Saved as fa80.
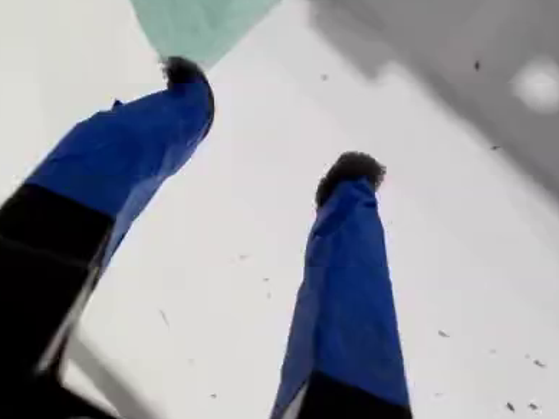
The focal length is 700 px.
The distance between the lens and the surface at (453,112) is 19.4 cm.
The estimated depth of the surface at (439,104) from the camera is 19.6 cm.
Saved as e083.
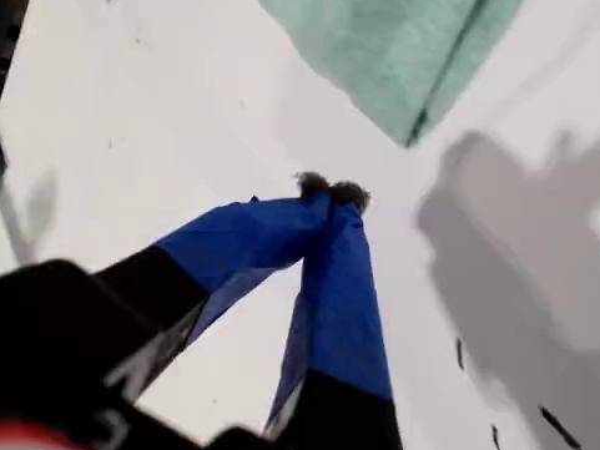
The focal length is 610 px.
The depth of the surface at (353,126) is 26.1 cm.
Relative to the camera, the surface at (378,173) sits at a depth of 25.2 cm.
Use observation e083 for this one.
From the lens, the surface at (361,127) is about 25.8 cm away.
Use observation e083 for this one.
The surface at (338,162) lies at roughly 26.7 cm from the camera.
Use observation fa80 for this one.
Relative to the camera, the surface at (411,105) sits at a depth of 20.1 cm.
